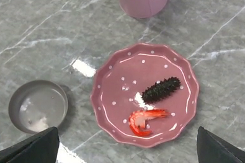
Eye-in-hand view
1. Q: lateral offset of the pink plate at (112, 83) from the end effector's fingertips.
3.9 cm to the left
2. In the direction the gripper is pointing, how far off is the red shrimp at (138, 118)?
roughly 17.6 cm
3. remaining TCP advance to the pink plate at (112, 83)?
roughly 24.9 cm
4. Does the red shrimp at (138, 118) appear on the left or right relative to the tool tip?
right
